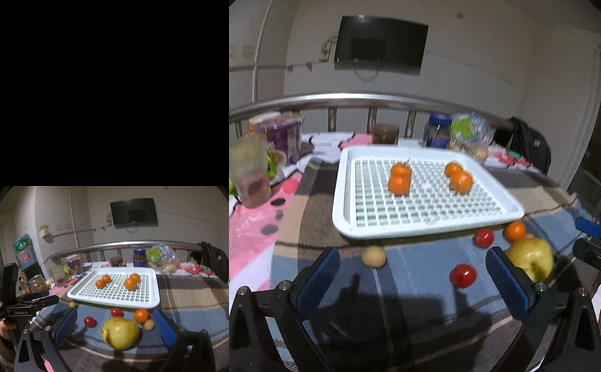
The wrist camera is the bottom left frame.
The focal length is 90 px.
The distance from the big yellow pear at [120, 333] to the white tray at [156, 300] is 5.5 inches.
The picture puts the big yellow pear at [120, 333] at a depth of 5.6 inches.
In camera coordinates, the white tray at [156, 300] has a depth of 9.1 inches.
